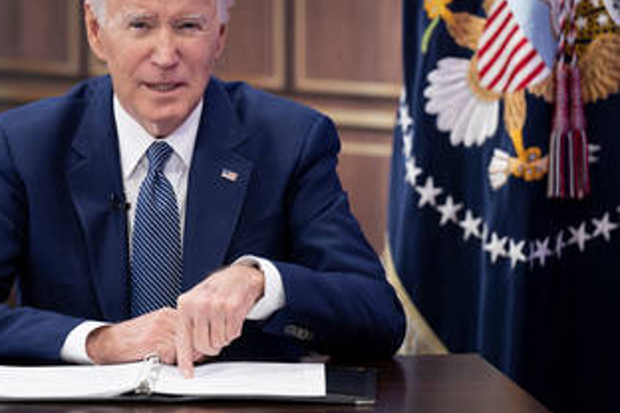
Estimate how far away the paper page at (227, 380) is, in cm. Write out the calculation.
Edges: (151, 380), (325, 380)
Actual size: about 18.9 cm
Size in pixels = 325 - 151 = 174 px
Focal length: about 3900 px
Depth = focal length * actual size / size in pixels = 3900 * 18.9 / 174 = 423.6 cm
